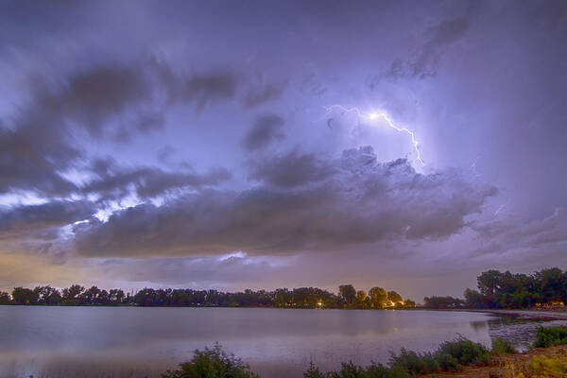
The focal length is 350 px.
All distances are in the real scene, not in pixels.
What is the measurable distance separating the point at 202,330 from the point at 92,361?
40745 mm

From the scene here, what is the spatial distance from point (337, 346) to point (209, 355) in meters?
28.8

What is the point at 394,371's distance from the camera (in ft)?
57.1

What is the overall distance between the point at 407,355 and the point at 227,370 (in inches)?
489

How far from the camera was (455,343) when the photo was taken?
26734 millimetres

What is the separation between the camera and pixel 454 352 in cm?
2561

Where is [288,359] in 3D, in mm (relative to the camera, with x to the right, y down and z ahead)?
(487, 15993, 32375)

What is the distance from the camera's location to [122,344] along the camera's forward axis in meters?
43.4

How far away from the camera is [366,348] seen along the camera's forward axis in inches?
1551

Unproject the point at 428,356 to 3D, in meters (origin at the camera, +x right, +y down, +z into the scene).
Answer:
(9.94, 11.49, 23.66)

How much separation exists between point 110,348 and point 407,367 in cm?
3417

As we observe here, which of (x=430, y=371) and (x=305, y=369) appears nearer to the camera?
(x=430, y=371)

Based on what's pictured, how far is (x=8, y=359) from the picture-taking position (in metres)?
31.3

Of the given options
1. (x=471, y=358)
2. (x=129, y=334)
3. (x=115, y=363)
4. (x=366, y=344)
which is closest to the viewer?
(x=471, y=358)

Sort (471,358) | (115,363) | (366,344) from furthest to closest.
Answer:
1. (366,344)
2. (115,363)
3. (471,358)

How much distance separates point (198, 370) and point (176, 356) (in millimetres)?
20362

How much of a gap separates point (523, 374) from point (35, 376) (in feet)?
98.0

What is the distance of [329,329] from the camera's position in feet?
242

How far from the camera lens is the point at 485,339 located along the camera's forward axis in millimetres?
43688

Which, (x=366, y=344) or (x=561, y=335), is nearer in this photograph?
(x=561, y=335)

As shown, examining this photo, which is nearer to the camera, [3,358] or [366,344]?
[3,358]

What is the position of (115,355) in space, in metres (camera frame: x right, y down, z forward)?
(-16.64, 16.54, 34.25)

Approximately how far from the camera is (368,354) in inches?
1328
